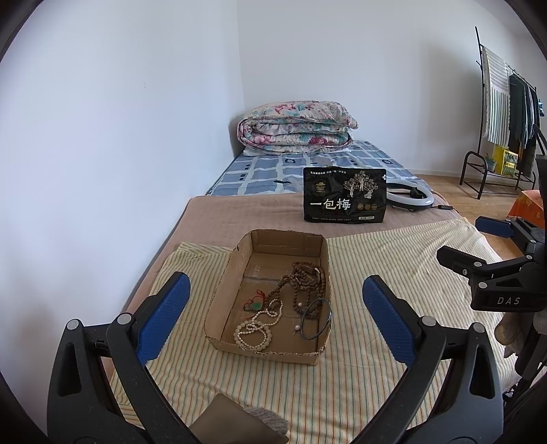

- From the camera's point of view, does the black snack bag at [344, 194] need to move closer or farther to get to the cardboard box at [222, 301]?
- Closer
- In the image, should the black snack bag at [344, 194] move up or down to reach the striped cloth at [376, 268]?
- Down
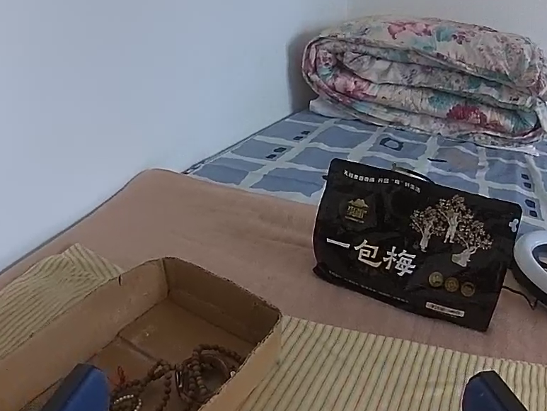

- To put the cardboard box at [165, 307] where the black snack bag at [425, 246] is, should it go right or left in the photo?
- Right
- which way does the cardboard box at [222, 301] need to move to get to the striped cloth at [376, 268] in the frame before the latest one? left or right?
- Right
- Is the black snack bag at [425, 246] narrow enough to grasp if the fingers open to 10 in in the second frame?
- Yes
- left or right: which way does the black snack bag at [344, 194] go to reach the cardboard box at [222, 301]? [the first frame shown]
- Left
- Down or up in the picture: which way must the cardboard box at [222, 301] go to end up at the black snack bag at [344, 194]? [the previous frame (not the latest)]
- Up
